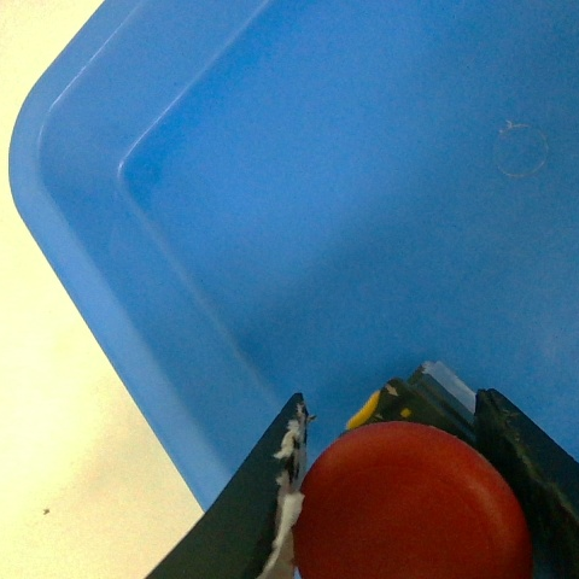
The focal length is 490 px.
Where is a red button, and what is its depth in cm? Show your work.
Position in the image: (405, 503)
Edges: (304, 500), (515, 500)
Span in pixels = 515 - 304 = 211 px
Actual span ≈ 3.3 cm
Distance = focal length * actual span / span in pixels = 490 * 3.3 / 211 = 7.7 cm
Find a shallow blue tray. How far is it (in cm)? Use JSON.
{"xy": [280, 198], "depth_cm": 16.9}
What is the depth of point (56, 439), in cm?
18.8
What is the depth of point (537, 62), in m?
0.15
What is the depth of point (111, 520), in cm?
17.7
